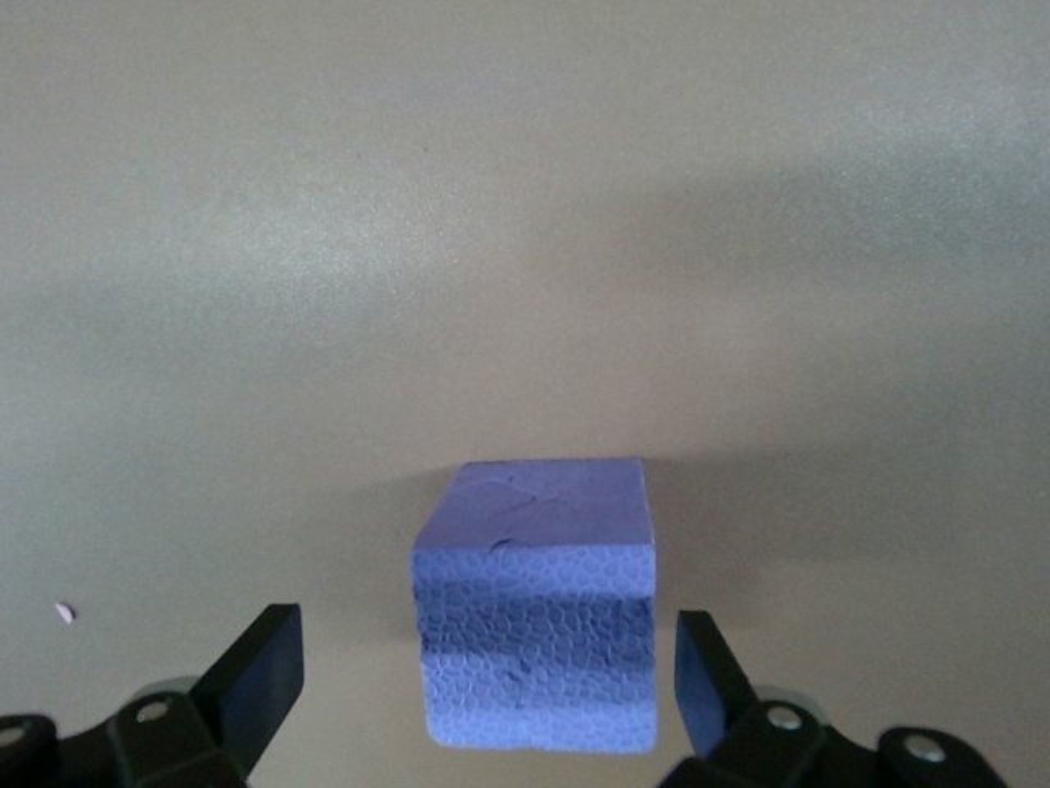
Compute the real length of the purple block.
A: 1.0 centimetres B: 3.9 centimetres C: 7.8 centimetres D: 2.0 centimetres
C
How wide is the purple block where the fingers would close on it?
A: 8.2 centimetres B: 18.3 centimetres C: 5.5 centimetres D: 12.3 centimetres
C
